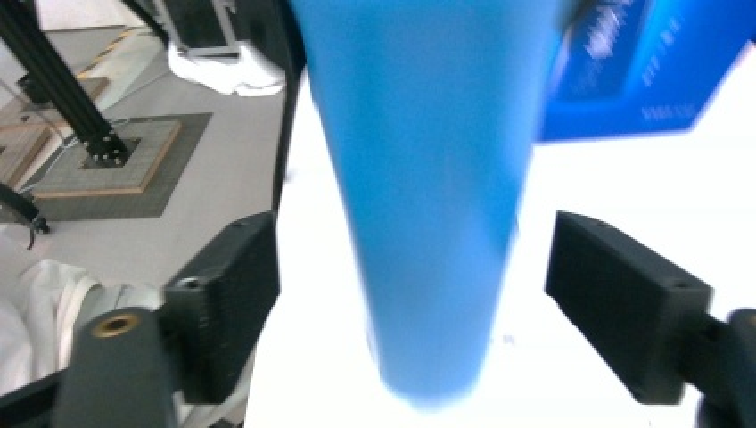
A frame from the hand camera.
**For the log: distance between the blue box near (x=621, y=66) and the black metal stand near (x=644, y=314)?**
About 297 mm

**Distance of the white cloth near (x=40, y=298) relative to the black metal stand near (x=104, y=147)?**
About 1176 mm

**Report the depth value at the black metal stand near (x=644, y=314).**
About 86 mm

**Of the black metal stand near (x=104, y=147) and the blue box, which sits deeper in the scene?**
The black metal stand

